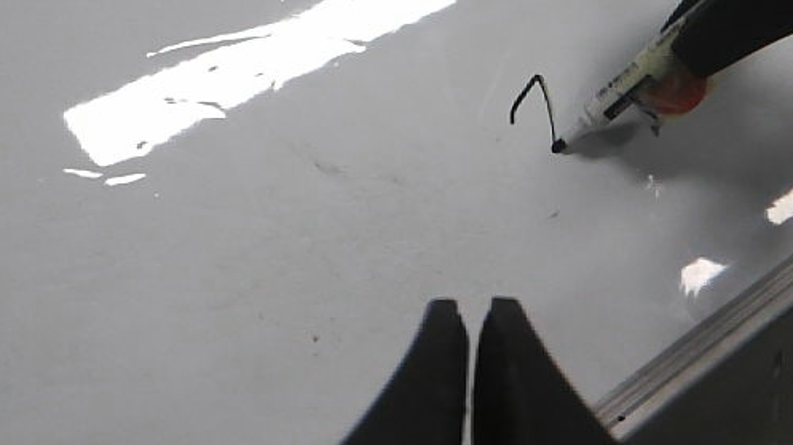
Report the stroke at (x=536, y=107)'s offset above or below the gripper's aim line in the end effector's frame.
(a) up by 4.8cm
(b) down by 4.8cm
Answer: (b)
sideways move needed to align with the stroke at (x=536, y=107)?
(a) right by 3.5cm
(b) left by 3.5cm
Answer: (a)
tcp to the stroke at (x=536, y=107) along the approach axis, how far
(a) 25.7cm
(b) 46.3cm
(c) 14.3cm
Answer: (a)
